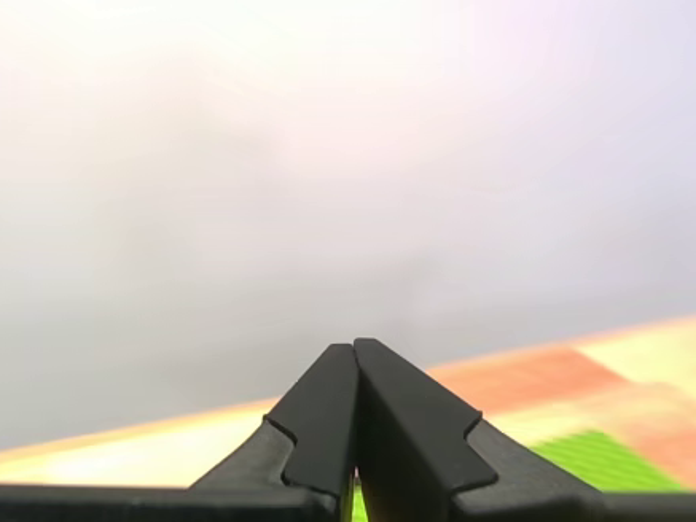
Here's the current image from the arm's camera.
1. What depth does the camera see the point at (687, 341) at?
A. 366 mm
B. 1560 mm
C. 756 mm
C
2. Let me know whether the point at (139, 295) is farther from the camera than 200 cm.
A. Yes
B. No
B
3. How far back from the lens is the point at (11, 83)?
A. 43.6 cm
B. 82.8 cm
B
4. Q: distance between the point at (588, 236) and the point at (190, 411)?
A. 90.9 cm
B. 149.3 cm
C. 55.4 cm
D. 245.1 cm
A
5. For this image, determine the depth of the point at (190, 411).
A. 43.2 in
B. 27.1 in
A
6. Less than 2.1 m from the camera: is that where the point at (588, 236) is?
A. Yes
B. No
A
